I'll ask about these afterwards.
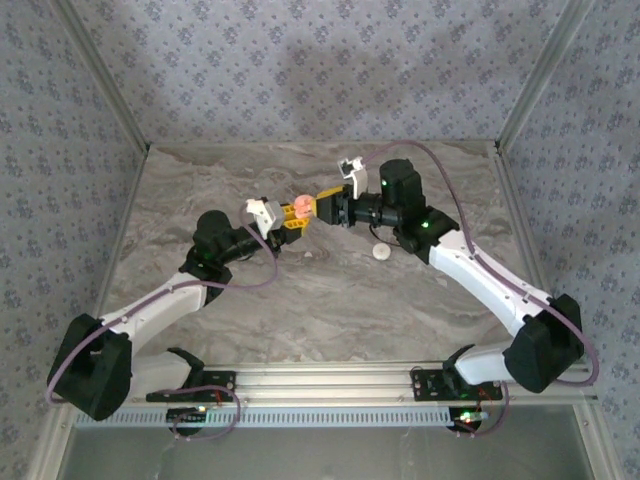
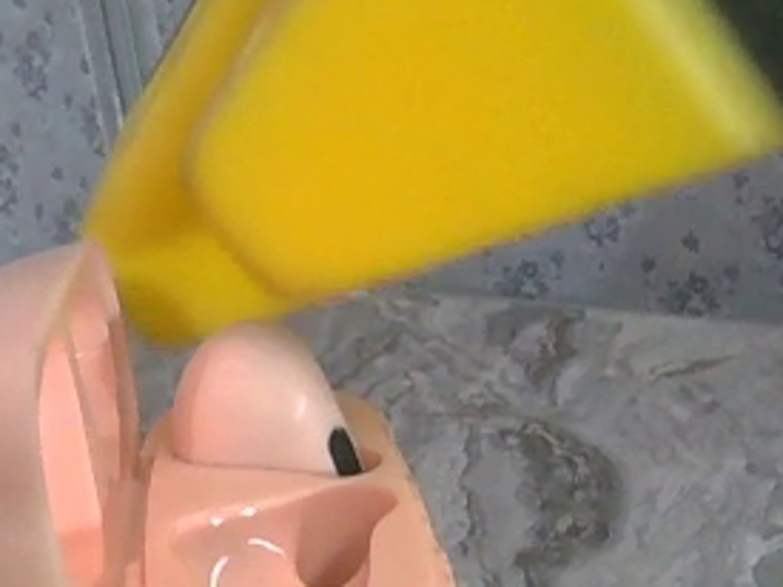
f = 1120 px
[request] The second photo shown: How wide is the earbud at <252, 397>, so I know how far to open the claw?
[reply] 13 mm
